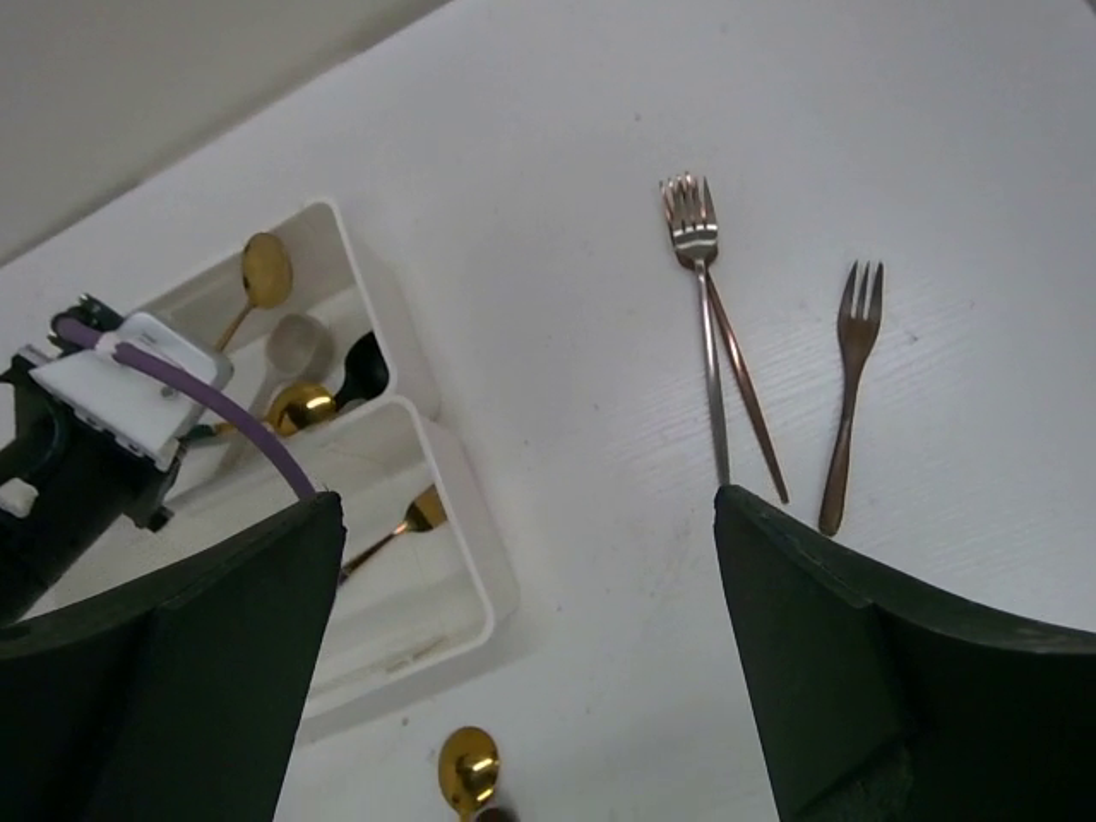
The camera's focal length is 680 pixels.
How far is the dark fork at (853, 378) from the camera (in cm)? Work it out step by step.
Physical span ≈ 15.2 cm
Edge pixels: (840, 524), (864, 273)
Span in pixels = √((864 - 840)² + (524 - 273)²) = 252 px
Depth = focal length · physical span / span in pixels = 680 · 15.2 / 252 = 41.0 cm
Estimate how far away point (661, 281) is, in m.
0.441
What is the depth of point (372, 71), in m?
0.530
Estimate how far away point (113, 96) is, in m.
0.500
